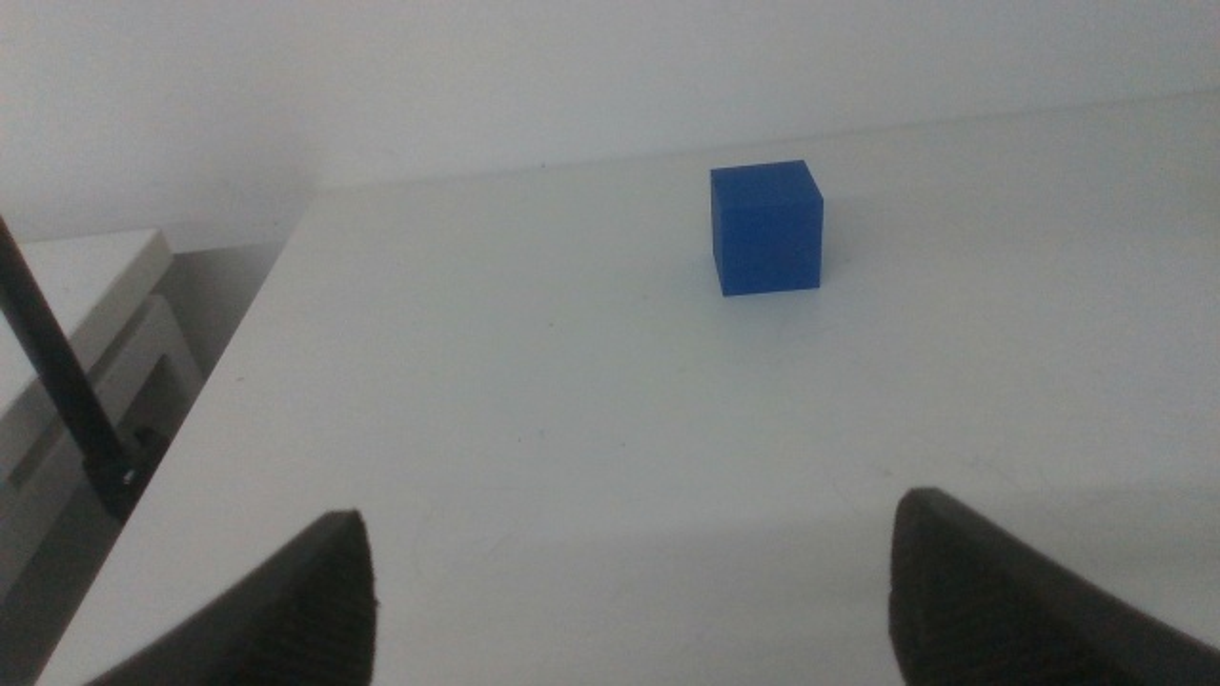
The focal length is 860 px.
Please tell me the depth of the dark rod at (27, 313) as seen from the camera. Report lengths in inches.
roughly 17.3 in

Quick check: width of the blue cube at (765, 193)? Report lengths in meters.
roughly 0.051 m

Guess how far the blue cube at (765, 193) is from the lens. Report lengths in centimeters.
roughly 42.7 cm

